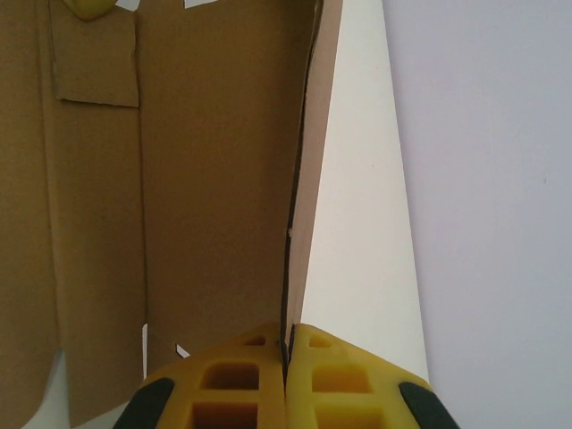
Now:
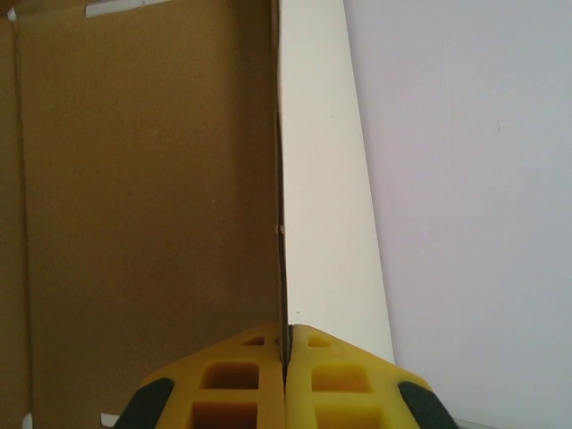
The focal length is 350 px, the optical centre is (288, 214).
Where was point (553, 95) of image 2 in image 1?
out of view
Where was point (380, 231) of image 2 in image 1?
[421, 272]
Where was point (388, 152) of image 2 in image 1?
[430, 196]
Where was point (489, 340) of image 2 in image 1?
[537, 396]
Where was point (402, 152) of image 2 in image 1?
[445, 197]
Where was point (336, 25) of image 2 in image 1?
[381, 78]
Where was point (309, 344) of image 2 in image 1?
on the gripper
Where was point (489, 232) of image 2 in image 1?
[535, 283]
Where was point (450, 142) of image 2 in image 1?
[494, 190]
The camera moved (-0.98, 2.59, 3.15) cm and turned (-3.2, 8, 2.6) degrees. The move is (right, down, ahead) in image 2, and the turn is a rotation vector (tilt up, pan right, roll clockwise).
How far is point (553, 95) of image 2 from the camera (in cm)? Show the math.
Same point in image 1: out of view, so can't triangulate
Depth by eye ≈ 38.9 cm
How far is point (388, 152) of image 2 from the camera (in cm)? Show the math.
Same point in image 1: (430, 196)
Lens distortion: small
Corrected for the turn = (430, 196) rotated by (3.2, -8, -2.6) degrees = (375, 172)
Parallax in y = 172 - 152 = 20 px
Pixels from centre = 172 - 214 = -42 px
Depth = (focal length * move down - pixels from centre * move ahead) / parallax = (350 * 2.59 - (-42) * 3.15) / 20 = (906.5 - (-132.3)) / 20 = 1038.8 / 20 = 51.9 cm
